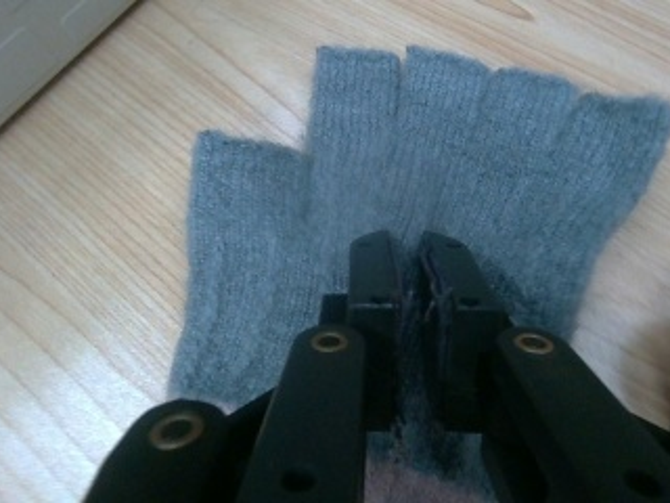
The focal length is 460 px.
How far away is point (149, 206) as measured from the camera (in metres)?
0.13

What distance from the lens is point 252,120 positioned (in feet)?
0.45

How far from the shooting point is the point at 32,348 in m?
0.12

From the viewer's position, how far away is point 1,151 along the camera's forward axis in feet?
0.46

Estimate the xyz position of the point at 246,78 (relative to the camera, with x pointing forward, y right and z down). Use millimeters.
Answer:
(143, -27, -54)

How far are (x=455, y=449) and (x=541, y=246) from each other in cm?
4.7

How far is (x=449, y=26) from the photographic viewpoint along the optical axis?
14.3 cm

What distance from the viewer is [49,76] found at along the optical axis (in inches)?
5.62

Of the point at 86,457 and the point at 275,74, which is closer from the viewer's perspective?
the point at 86,457

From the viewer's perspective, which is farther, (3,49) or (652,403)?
(3,49)

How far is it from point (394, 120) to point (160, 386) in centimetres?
8.8

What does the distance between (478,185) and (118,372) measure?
0.10 meters

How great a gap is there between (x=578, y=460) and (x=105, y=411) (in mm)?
109

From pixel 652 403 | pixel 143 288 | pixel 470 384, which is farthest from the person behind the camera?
pixel 143 288

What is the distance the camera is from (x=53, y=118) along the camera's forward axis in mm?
144

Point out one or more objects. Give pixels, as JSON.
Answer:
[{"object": "pink cuff", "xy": [415, 485]}]

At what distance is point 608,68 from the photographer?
13.3 cm

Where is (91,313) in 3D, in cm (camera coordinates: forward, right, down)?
(12.4, -6.5, 1.6)
